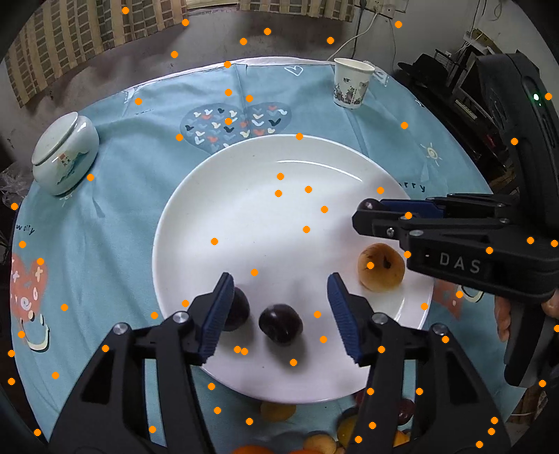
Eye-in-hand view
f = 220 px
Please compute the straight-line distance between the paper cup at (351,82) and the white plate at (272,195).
The distance is about 24.4 centimeters.
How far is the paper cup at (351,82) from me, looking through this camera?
It's 28.2 centimeters away.
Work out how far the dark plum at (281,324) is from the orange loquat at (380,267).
Best guess: 9.2 centimeters.
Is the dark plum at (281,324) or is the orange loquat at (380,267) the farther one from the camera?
That's the orange loquat.
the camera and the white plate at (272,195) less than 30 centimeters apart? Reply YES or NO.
YES
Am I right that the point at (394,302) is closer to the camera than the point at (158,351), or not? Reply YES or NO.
NO
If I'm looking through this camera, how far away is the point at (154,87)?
32.5 centimeters from the camera.
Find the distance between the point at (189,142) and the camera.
That's 25.4 centimeters.
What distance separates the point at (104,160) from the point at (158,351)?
Close to 32.0 centimeters.
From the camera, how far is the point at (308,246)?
It's 19.7 centimeters away.
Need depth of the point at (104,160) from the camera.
Looks like 23.5 centimeters.
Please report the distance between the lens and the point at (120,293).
It's roughly 15.8 centimeters from the lens.
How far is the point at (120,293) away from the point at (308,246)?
Somewhere around 19.1 centimeters.
